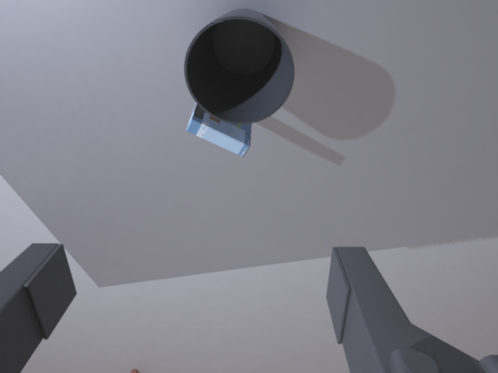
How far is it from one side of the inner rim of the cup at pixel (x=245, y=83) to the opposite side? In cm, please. Around 6.2 cm.
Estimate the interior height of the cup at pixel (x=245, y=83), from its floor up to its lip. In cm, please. Around 5.8 cm.
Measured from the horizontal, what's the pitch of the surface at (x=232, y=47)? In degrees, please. Around 0°.
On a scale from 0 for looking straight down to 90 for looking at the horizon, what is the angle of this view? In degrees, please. Around 39°.
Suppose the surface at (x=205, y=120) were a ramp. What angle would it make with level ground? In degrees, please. Around 90°.
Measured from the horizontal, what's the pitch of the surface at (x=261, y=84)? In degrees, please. Around 81°.
